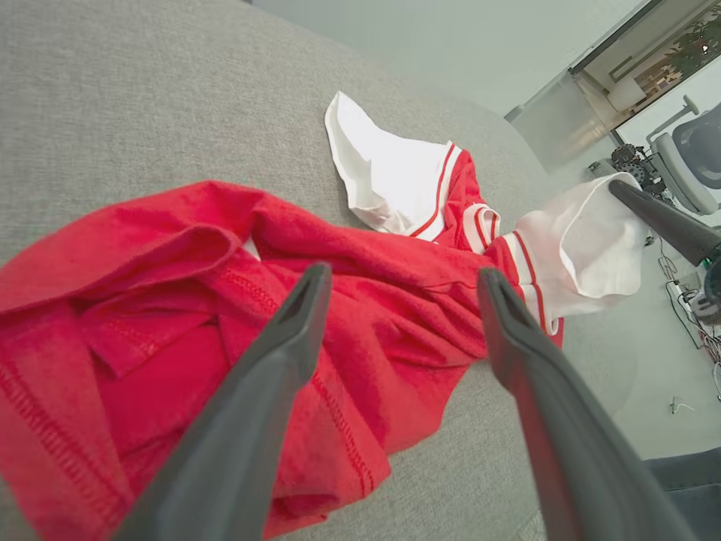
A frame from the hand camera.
Hey, which is nearer the camera, the spot at pixel (517,255) or the spot at pixel (193,467)?
The spot at pixel (193,467) is closer.

From where this photo was taken, how far away is the spot at pixel (406,361)?
Roughly 20.2 centimetres.

what is distance of the spot at pixel (267,380) to the camera
The spot at pixel (267,380) sits about 7.2 centimetres away.

Give me the range from the camera to the spot at pixel (260,24).
The depth is 29.2 centimetres.

How much distance lies between the spot at pixel (517,255) and the spot at pixel (193,467), point to point?
Around 23.4 centimetres, point to point.

How far off is the spot at pixel (604,186) from whoever took this picture?
23.9 centimetres or so.

Guess how far the spot at pixel (111,278) is from the lens.
It's roughly 12.3 centimetres from the lens.

Measure the straight-line distance from the spot at pixel (260,24) to the spot at pixel (604,186).
I get 29.2 centimetres.

